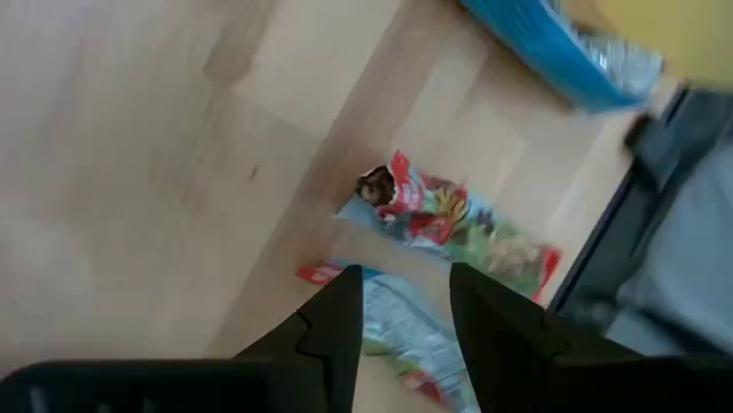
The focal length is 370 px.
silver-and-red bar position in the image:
x=394, y=333
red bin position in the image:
not in frame
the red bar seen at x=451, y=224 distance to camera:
148 millimetres
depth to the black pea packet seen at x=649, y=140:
not in view
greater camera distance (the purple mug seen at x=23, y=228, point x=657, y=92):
can't see any purple mug
